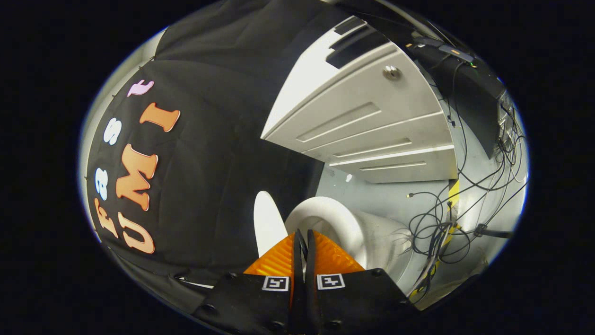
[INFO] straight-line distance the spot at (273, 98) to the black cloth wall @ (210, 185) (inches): 36
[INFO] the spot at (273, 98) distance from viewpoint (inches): 46
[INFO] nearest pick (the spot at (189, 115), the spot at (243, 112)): spot at (189, 115)
